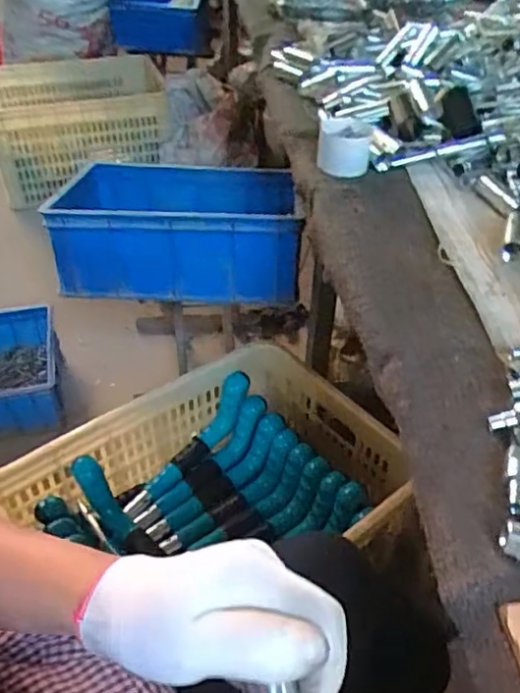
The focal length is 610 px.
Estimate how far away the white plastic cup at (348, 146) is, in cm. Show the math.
Edges: (344, 117), (344, 179)
True span ≈ 7.6 cm
Span in the image = 179 − 117 = 62 px
Distance from the camera = focal length × true span ÷ span in the image = 610 × 7.6 ÷ 62 = 74.8 cm
